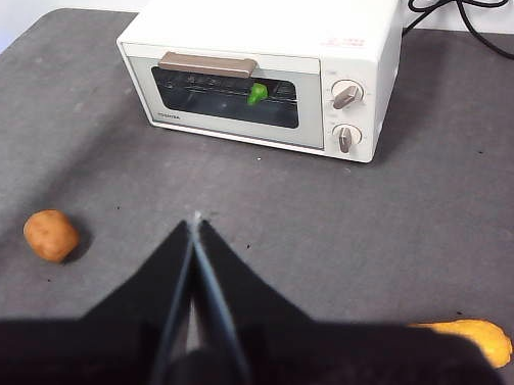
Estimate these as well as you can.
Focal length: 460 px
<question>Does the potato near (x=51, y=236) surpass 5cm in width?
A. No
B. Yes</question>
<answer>B</answer>
